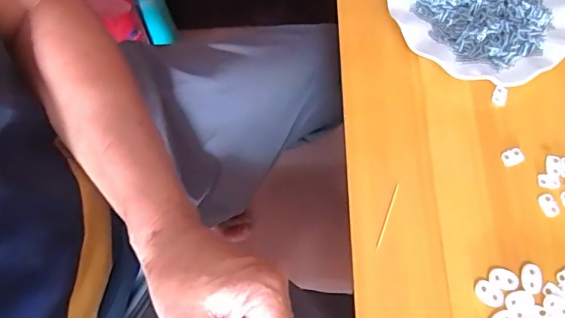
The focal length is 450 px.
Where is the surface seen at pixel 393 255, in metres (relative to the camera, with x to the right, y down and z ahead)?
(0.092, 0.079, 0.362)

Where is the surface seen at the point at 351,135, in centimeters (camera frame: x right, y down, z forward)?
(6.3, -2.1, 39.9)

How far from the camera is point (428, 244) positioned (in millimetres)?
362

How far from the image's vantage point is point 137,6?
2.735ft

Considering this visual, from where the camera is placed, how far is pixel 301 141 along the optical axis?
62.1 cm

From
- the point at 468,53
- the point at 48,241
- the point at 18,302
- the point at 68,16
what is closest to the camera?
the point at 18,302

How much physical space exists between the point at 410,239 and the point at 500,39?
0.21 m

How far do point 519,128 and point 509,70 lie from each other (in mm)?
54

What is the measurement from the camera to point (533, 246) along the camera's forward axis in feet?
1.16

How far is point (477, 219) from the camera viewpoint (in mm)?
365

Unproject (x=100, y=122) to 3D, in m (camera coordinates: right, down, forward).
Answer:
(-0.128, -0.026, 0.338)

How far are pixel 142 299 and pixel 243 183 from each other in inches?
7.78

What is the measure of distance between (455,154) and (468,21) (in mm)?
134

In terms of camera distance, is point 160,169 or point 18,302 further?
point 160,169

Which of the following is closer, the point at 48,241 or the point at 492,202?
the point at 48,241

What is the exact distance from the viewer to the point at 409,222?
36.9cm

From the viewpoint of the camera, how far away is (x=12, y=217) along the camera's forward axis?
0.31 meters

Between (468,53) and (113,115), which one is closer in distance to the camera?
(113,115)

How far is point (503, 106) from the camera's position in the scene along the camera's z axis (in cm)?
39.7

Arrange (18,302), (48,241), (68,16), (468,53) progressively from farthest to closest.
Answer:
(468,53)
(68,16)
(48,241)
(18,302)

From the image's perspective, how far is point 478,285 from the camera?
0.34 meters

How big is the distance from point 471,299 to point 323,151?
56.5 centimetres

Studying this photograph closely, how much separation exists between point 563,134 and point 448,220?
139mm
